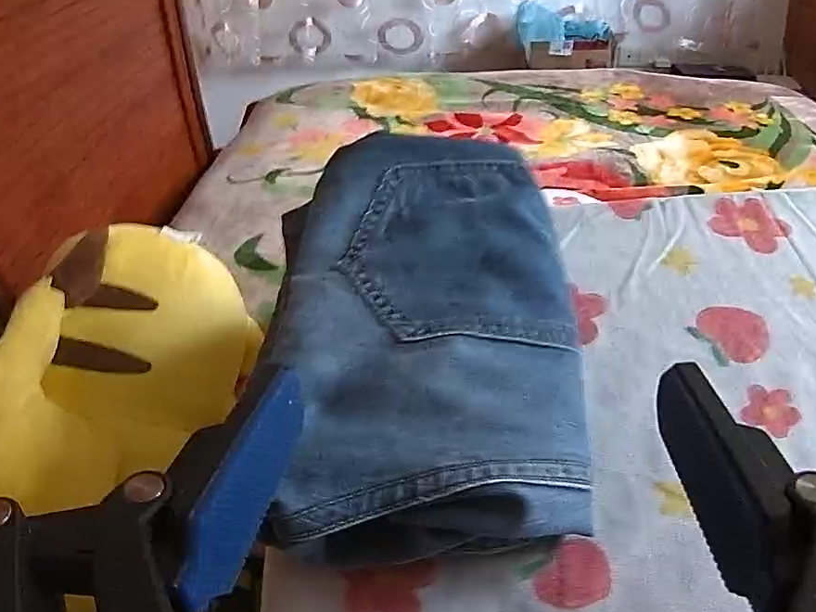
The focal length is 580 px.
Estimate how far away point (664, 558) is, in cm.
20.0
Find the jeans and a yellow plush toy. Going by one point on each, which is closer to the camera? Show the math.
Jeans: pixel (424, 324), depth ≈ 25.4 cm
Yellow plush toy: pixel (134, 344), depth ≈ 40.8 cm
Compare the depths: 25.4 < 40.8
Closer to the camera: jeans
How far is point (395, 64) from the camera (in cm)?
193.7
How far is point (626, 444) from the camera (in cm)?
24.8
